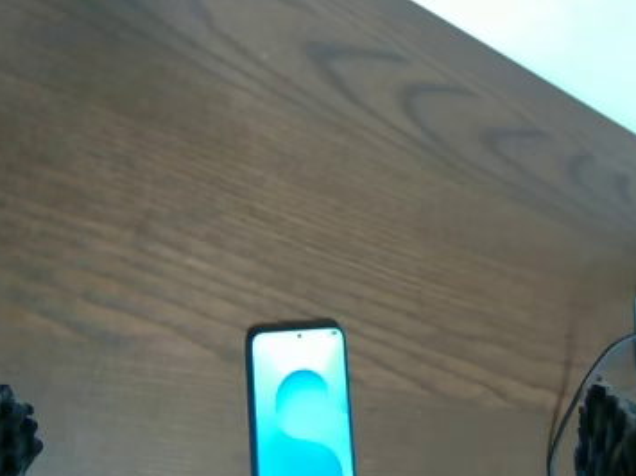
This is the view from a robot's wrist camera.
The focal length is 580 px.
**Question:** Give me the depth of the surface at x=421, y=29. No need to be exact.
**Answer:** Roughly 54 cm.

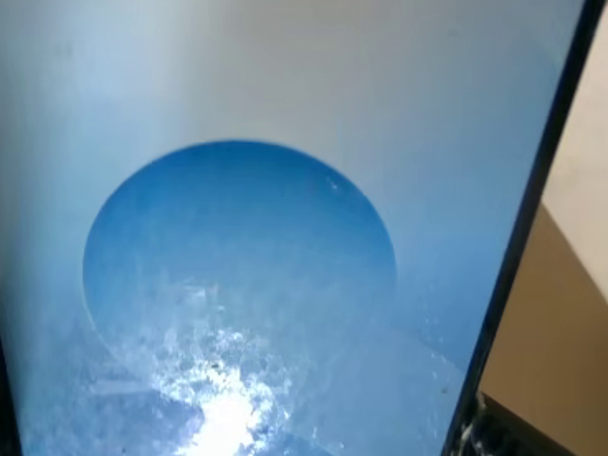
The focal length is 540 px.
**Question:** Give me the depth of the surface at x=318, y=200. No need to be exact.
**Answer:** Roughly 7 cm.

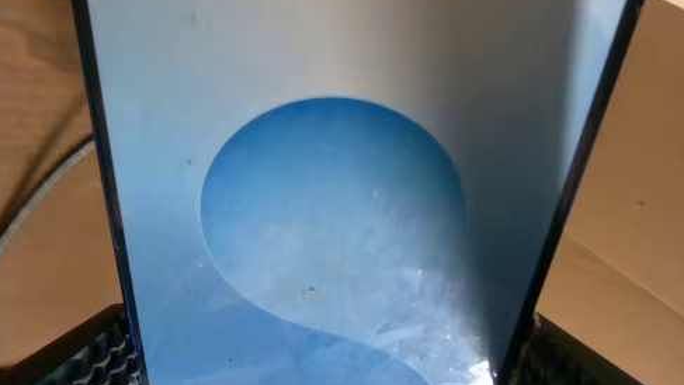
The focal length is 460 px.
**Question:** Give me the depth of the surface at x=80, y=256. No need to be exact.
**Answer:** Roughly 22 cm.

